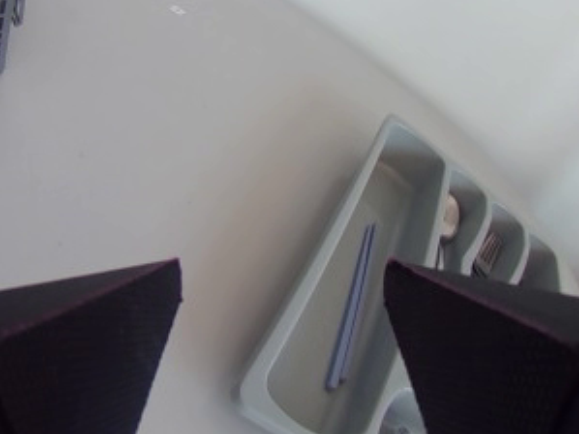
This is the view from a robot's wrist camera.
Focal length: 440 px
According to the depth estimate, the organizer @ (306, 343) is 30.9 cm from the camera.
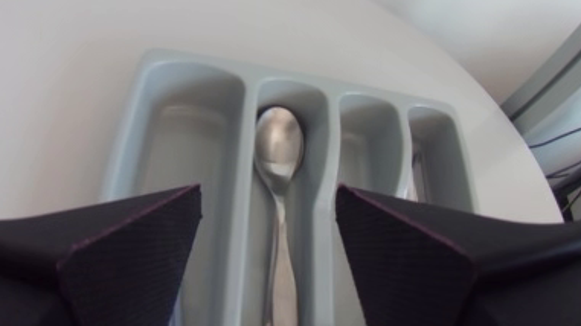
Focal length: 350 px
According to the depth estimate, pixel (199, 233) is 25.0 cm from the camera.
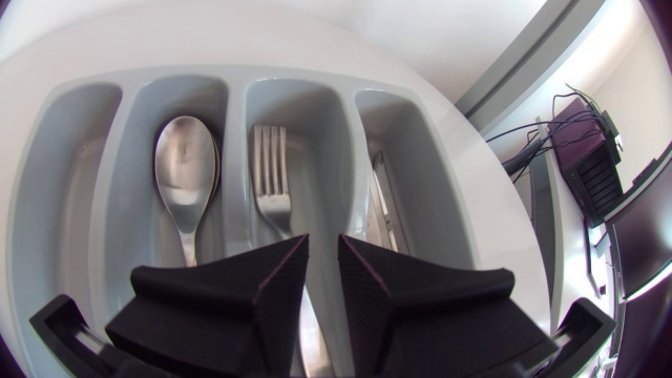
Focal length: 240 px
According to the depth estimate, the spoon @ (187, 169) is 12.2 cm from the camera.
